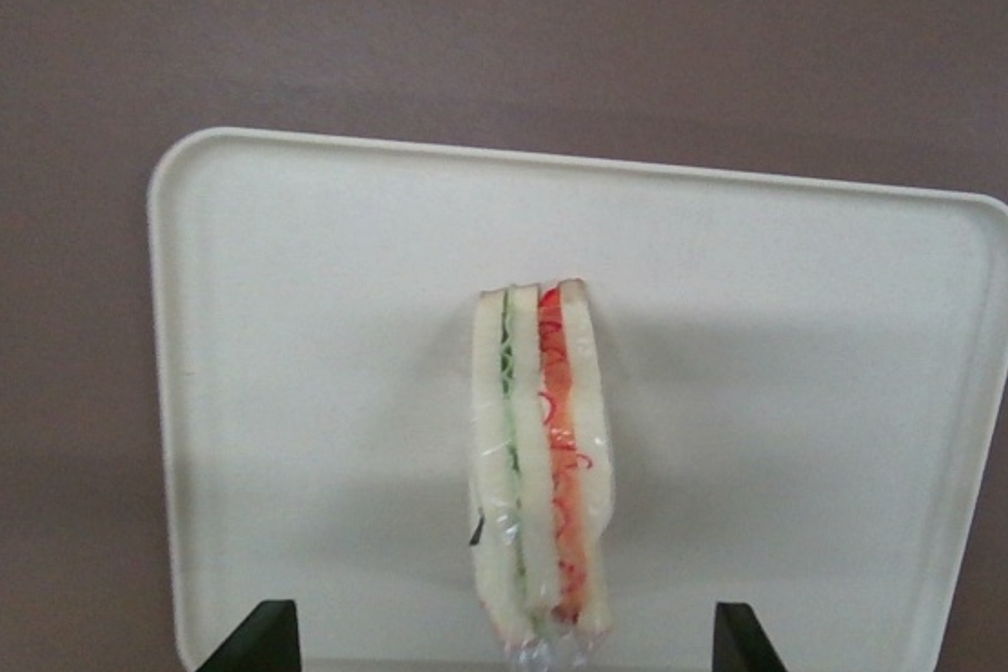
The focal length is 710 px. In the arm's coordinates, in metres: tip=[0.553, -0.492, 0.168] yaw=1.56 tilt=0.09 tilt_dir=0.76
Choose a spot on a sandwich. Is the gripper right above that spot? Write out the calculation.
Sandwich: pixel (542, 478)
Going straight down, the gripper lands at: (513, 470)
Gap right in the picture: about 0.010 m
Gap up in the picture: about -0.003 m
Picture right, in the arm's axes = (cos(yaw), sin(yaw)) = (cos(1.56), sin(1.56)) = (0.011, 1.000)
Picture up, in the arm's axes = (-sin(yaw), cos(yaw)) = (-1.000, 0.011)
Move = gap right * picture right + gap up * picture up = 0.010 * (0.011, 1.000) + (-0.003) * (-1.000, 0.011) = (0.003, 0.010) m
Target = tip + move = (0.553, -0.492) + (0.003, 0.010) = (0.556, -0.482) m
Distance to move = sqrt(0.003^2 + 0.010^2) = 0.010 m
Lined up (within 0.02 m)? 0.010 < 0.02, so yes
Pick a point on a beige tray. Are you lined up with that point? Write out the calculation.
Beige tray: pixel (814, 433)
Going straight down, the gripper lands at: (513, 470)
Gap right in the picture: about 0.141 m
Gap up in the picture: about -0.011 m, after correcting for the viewing angle (in raw pixels, the point is above the landing spot)
Picture right, in the arm's axes = (cos(yaw), sin(yaw)) = (cos(1.56), sin(1.56)) = (0.011, 1.000)
Picture up, in the arm's axes = (-sin(yaw), cos(yaw)) = (-1.000, 0.011)
Move = gap right * picture right + gap up * picture up = 0.141 * (0.011, 1.000) + (-0.011) * (-1.000, 0.011) = (0.013, 0.141) m
Target = tip + move = (0.553, -0.492) + (0.013, 0.141) = (0.566, -0.351) m
Distance to move = sqrt(0.013^2 + 0.141^2) = 0.142 m
Lined up (within 0.02 m)? 0.142 >= 0.02, so no
